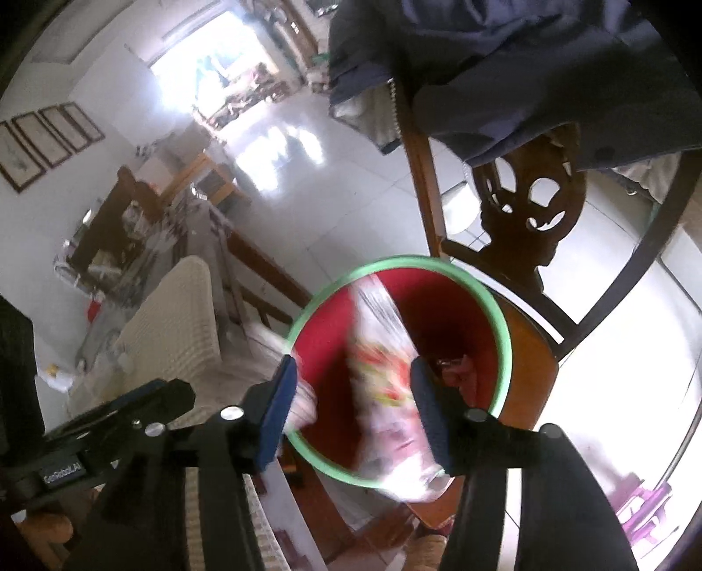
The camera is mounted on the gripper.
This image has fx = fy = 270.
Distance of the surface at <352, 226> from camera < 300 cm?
yes

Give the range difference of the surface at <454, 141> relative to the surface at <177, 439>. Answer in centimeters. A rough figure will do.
Close to 23 cm.

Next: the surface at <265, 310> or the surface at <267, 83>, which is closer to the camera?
Pretty sure it's the surface at <265, 310>.

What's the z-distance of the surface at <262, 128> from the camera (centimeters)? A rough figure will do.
The camera is 302 cm from the surface at <262, 128>.

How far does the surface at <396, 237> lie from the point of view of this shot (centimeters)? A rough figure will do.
It's roughly 119 cm from the lens.

